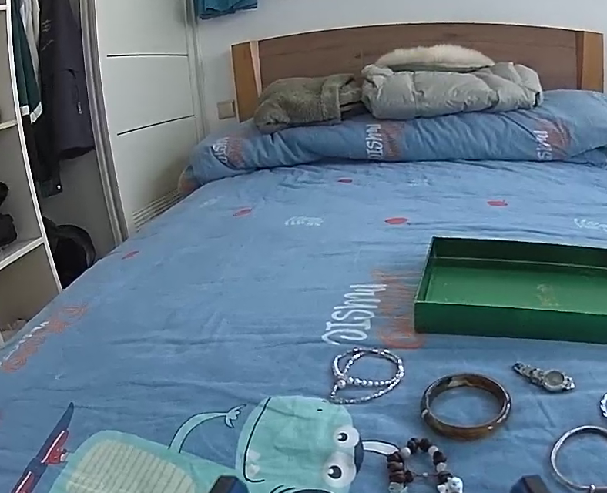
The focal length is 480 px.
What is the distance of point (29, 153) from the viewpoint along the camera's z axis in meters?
1.292

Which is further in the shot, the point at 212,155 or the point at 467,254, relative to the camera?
the point at 212,155

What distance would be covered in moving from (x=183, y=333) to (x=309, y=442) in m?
0.265

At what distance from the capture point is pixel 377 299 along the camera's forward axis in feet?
1.862

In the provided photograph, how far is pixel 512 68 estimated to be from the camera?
149.6 cm

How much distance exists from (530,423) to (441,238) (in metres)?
0.364

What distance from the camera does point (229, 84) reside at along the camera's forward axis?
2.124 metres

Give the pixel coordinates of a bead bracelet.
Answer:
(426,481)

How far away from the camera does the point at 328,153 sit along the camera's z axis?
1.544 m

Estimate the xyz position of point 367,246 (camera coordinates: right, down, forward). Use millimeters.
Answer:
(100, 0, 745)

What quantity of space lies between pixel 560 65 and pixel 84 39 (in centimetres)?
180.2

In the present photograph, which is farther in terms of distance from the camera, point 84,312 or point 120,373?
point 84,312

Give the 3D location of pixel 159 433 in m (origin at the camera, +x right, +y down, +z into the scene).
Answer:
(-0.137, 0.163, 0.397)

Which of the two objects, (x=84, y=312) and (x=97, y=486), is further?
(x=84, y=312)

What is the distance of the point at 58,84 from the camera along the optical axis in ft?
4.419

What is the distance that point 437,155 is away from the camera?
4.743ft

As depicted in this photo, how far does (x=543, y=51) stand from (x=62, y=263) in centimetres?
199.4

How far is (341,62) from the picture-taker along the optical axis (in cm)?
191.8
